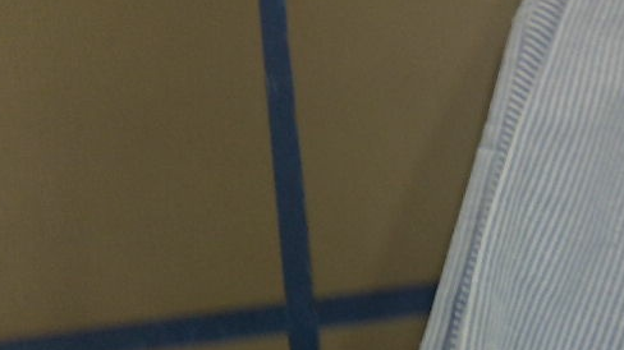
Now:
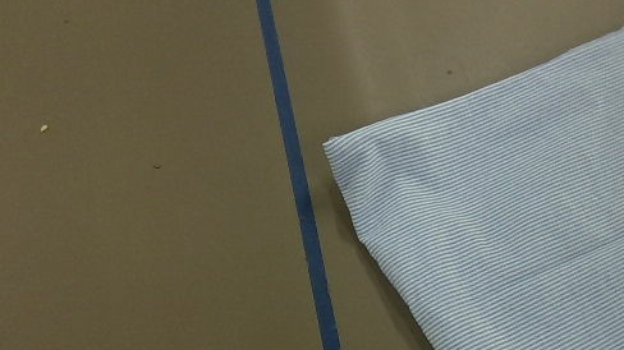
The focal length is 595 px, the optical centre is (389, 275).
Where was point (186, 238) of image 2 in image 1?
out of view
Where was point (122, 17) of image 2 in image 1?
out of view
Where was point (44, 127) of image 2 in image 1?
out of view
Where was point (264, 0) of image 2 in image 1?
out of view
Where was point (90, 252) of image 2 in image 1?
out of view
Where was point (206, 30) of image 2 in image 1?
out of view
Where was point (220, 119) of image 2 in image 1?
out of view
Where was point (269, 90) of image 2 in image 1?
out of view
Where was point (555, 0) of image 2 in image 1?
out of view
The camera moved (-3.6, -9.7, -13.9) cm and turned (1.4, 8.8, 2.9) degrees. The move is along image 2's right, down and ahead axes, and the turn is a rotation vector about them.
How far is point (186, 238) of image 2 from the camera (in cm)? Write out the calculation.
Match in image 1: out of view, so can't triangulate
Depth ≈ 35.9 cm
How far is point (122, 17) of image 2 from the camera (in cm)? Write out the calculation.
Match in image 1: out of view, so can't triangulate
Depth ≈ 40.8 cm
